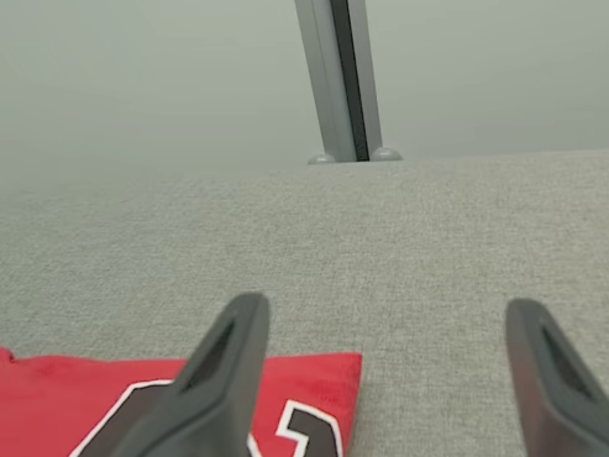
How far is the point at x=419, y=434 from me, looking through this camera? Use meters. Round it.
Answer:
0.20 meters.
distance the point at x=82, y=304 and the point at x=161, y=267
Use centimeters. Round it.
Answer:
I'd say 4 centimeters.
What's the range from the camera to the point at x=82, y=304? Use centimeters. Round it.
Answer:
31 centimeters from the camera.
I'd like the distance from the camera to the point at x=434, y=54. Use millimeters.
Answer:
Close to 657 millimeters.
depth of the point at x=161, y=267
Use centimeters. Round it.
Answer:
I'd estimate 32 centimeters.
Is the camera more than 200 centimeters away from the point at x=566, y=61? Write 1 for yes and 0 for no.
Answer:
0
